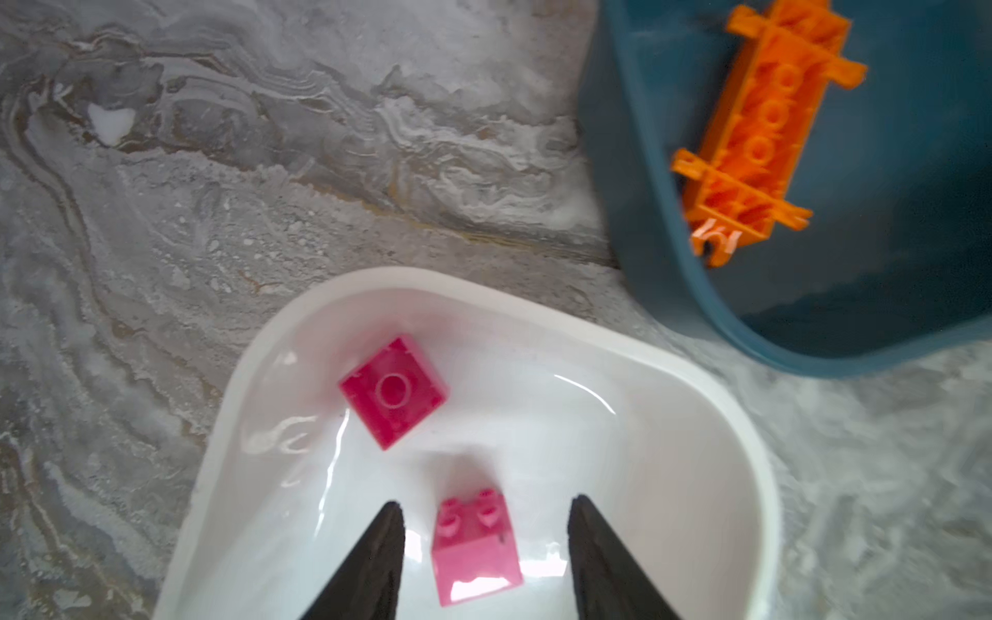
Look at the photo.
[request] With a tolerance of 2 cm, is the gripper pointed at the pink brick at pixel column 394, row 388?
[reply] No
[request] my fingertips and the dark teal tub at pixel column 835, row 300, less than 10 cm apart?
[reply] No
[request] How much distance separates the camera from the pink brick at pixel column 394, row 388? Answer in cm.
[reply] 13.9
